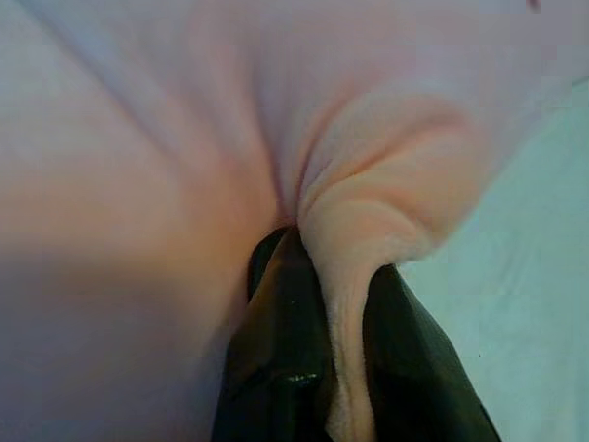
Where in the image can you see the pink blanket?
(174,129)

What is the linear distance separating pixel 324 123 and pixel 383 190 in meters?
0.024

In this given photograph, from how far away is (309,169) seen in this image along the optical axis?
86mm

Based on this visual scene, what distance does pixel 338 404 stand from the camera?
0.200ft

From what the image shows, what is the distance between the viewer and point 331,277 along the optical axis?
6.6cm

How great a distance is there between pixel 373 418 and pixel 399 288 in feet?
0.066

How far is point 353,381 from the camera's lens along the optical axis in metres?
0.061

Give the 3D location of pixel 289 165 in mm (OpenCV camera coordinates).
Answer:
(-1, -13, 94)

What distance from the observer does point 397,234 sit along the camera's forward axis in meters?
0.074

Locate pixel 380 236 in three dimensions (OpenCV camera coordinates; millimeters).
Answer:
(15, 3, 71)

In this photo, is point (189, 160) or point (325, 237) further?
point (189, 160)

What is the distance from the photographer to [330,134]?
9.0 centimetres

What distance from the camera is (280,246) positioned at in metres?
0.073

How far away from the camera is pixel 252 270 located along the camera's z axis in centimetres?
9.3

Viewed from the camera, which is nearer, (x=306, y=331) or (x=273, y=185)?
(x=306, y=331)

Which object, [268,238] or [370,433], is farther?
[268,238]

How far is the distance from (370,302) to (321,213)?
0.020 m
